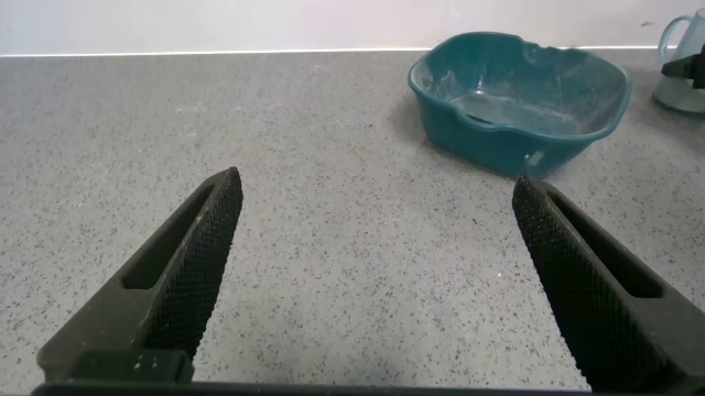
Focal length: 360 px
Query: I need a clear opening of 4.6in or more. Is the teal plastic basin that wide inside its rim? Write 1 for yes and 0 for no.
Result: 1
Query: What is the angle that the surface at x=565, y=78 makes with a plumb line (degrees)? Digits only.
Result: 15
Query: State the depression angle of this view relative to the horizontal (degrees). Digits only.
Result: 46
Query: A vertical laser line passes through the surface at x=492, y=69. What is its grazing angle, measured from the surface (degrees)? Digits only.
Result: 19
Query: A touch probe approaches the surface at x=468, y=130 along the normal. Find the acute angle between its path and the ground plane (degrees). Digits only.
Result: 22
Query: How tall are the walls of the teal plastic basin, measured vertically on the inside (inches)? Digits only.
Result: 2.8
